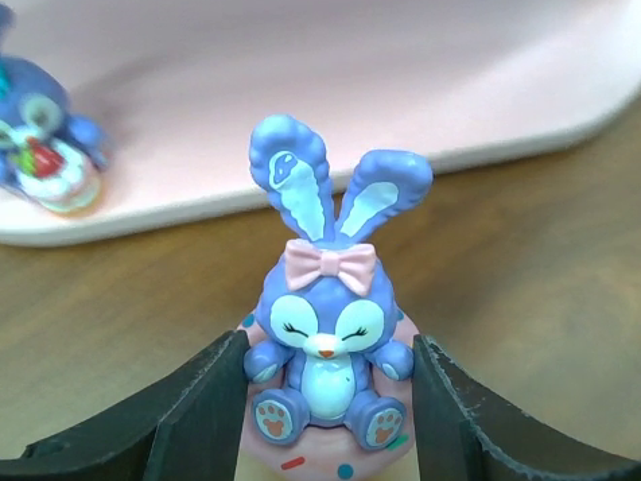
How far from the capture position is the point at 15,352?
0.767ft

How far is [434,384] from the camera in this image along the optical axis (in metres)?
0.108

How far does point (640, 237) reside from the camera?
247mm

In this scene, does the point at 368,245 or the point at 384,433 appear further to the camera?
the point at 368,245

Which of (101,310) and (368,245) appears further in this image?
(101,310)

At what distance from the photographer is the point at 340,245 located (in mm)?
128

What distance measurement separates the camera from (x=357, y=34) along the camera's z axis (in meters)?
0.263

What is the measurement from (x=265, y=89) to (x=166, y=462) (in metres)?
0.209

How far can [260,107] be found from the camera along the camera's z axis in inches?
9.72

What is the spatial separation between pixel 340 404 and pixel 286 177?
0.199 feet

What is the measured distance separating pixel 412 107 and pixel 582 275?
113 mm

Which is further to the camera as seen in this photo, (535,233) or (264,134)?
(535,233)

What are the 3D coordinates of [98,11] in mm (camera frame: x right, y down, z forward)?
(-109, -113, 271)

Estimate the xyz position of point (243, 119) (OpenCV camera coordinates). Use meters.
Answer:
(-0.035, -0.055, 0.244)

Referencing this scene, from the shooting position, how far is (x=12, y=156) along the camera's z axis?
8.10 inches

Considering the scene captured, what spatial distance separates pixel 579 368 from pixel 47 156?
23.6 cm

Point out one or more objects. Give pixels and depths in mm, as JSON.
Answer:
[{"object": "purple-blue long-eared bunny toy", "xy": [327, 341], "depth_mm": 130}, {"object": "pink bottom board", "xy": [391, 58], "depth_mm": 256}]

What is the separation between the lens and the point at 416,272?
0.243 metres
